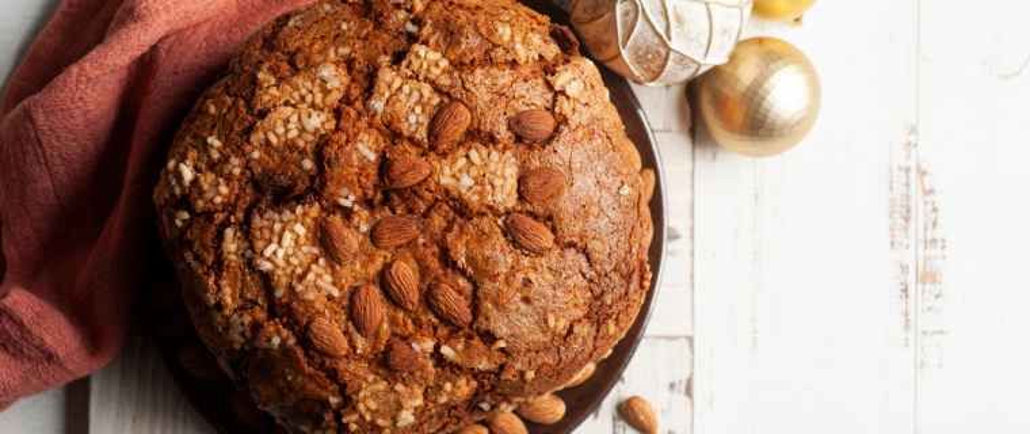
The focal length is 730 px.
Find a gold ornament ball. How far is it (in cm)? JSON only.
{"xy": [760, 98], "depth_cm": 35.3}
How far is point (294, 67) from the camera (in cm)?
28.6
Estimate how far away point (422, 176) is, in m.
0.283
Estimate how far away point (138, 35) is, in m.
0.319
